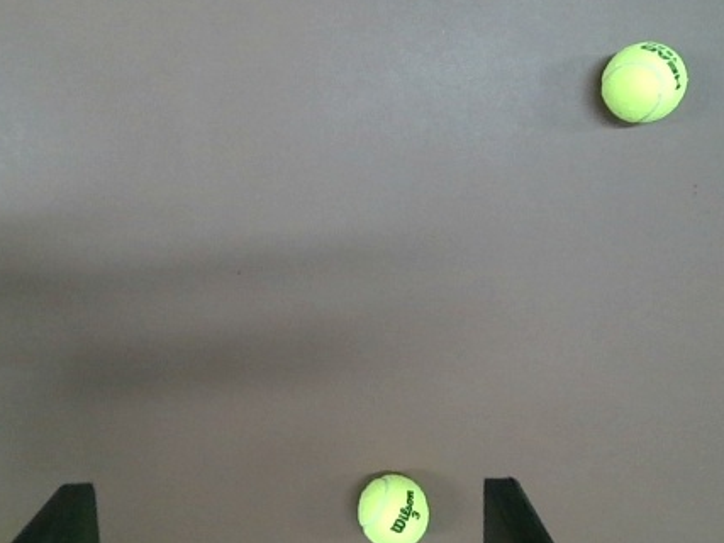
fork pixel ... no fork in this image
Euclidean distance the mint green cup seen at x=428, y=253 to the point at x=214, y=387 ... not in the image
